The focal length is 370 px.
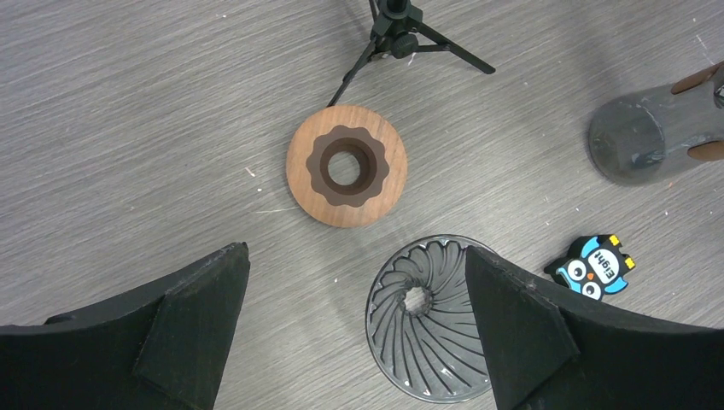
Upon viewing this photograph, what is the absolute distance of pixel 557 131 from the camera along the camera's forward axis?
35.7 cm

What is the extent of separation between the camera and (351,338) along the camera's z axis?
0.32m

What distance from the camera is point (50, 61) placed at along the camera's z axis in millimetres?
310

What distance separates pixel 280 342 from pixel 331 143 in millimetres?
171

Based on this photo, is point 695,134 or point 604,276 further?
point 604,276

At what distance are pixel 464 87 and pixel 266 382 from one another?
317 millimetres

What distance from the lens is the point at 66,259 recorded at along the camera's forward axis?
29.7 centimetres

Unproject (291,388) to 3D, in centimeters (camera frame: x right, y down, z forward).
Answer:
(-5.9, 15.1, 30.6)

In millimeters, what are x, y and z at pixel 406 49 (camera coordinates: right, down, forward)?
(35, -122, 286)

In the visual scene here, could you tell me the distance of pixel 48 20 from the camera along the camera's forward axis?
1.029 ft

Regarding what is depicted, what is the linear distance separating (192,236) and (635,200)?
0.42 metres

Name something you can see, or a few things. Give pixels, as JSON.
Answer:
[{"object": "dark ring", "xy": [346, 166]}]

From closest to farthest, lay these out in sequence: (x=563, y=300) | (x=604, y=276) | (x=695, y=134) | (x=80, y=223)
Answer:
1. (x=563, y=300)
2. (x=695, y=134)
3. (x=80, y=223)
4. (x=604, y=276)

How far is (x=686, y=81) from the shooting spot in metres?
0.28

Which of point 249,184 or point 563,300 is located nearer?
point 563,300

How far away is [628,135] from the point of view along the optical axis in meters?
0.32

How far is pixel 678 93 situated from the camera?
0.918ft

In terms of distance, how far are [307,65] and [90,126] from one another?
192mm
